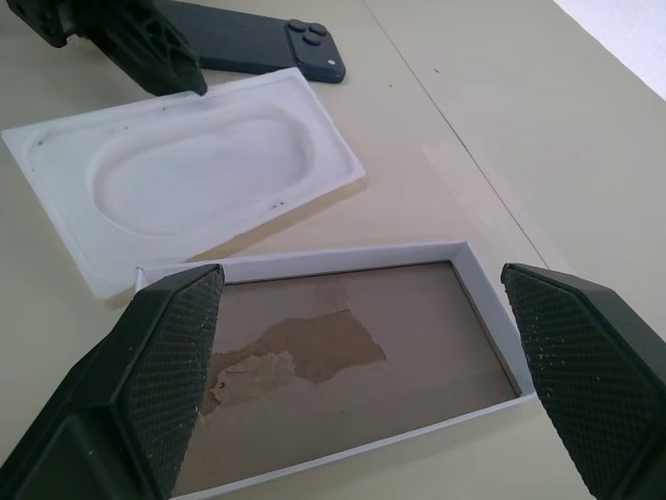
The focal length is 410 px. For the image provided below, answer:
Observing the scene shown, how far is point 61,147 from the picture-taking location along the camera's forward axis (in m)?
0.230

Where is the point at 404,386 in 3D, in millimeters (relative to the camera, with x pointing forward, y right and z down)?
(197, 37, 66)

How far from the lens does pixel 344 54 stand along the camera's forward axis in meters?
0.383

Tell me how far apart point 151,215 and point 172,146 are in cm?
5.6

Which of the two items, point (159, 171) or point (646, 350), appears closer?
point (646, 350)

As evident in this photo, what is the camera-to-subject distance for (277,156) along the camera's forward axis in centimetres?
27.2

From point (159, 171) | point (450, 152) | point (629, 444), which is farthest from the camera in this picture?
point (450, 152)

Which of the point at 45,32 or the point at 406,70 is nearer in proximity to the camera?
the point at 45,32

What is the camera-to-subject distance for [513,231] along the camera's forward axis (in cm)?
29.0

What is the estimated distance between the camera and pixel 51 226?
201mm

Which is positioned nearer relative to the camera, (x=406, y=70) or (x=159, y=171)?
(x=159, y=171)

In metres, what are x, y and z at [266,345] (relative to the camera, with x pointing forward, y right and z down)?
(0.193, -0.028, 0.045)

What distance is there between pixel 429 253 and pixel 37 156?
0.229 metres

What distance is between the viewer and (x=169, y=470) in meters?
0.068

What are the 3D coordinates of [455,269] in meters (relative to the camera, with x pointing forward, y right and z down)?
(0.254, 0.079, 0.012)

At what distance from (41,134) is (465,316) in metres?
0.263

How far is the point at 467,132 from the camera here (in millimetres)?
355

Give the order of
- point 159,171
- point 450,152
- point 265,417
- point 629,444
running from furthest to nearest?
1. point 450,152
2. point 159,171
3. point 265,417
4. point 629,444

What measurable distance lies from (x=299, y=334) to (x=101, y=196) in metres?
0.130

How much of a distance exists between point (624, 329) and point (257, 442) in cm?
14.3

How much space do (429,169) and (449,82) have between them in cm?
14.6

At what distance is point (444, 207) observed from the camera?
0.286 meters

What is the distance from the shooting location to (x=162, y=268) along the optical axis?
200 mm
